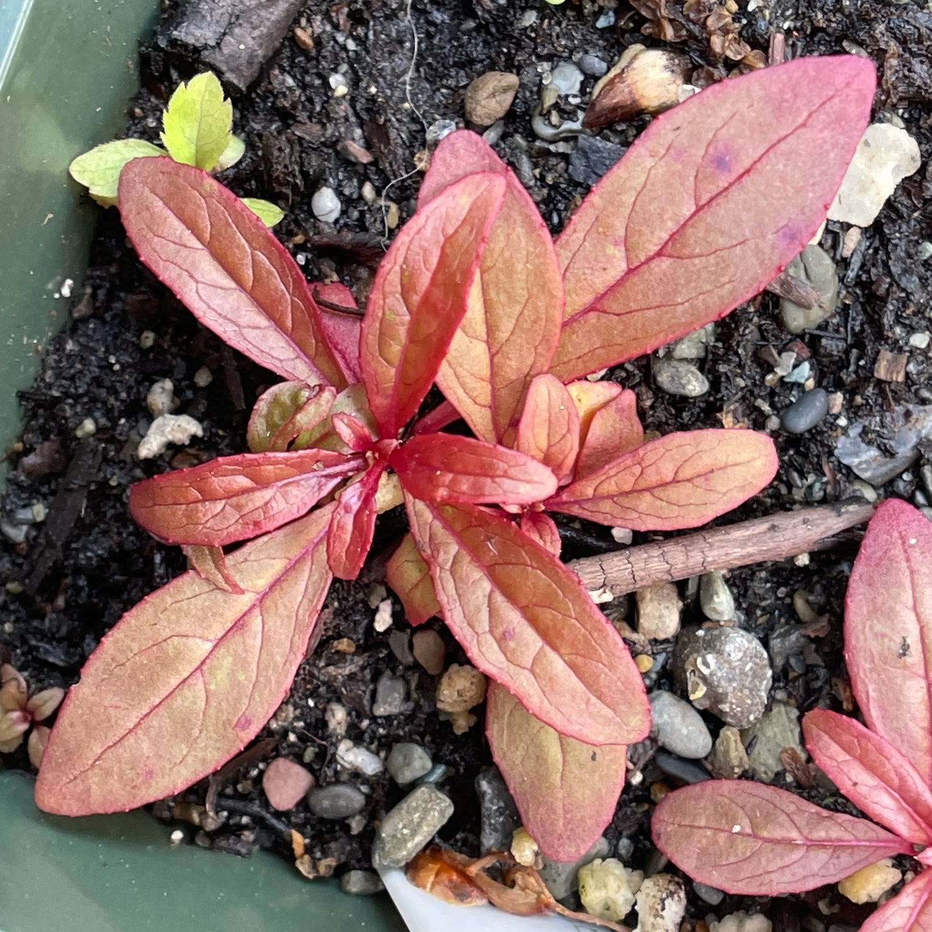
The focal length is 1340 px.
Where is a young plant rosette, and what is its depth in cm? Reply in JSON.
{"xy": [454, 487], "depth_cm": 9.1}
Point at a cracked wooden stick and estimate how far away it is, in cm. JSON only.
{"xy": [720, 549], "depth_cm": 10.6}
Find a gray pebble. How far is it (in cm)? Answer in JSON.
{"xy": [724, 673], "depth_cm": 10.7}
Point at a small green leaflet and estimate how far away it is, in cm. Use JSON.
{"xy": [198, 122], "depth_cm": 10.5}
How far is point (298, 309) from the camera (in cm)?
10.1
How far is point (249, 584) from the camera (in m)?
0.101
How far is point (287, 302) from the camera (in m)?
0.101
